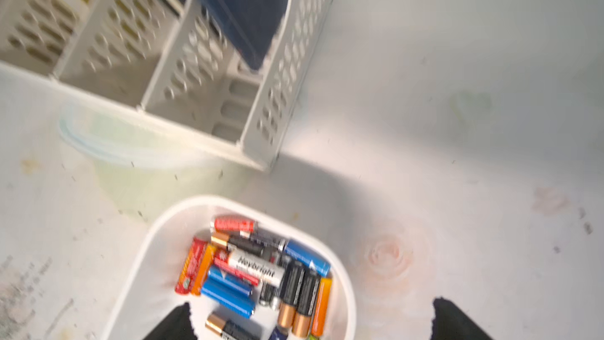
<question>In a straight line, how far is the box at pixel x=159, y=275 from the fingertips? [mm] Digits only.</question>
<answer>200</answer>
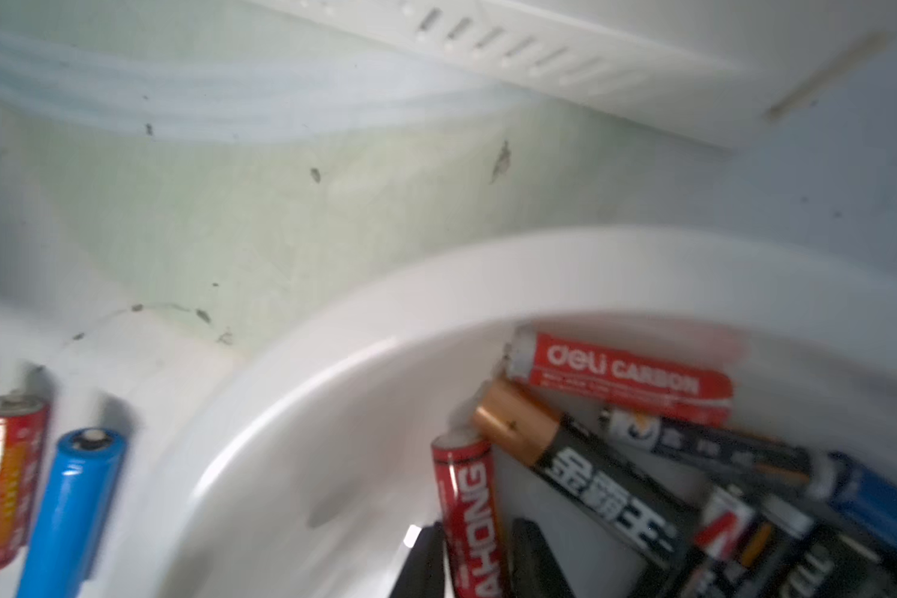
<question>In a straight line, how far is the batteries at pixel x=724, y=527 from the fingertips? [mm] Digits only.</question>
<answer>55</answer>
